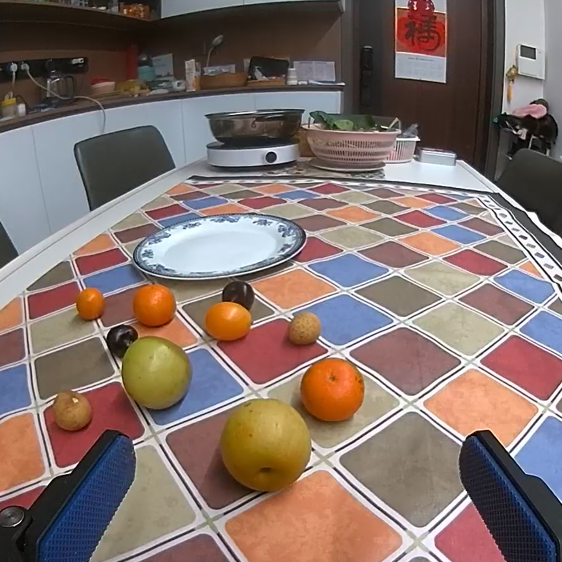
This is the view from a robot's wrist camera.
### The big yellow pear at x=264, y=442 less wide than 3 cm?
No

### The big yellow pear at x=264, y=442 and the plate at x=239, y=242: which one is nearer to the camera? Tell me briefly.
That's the big yellow pear.

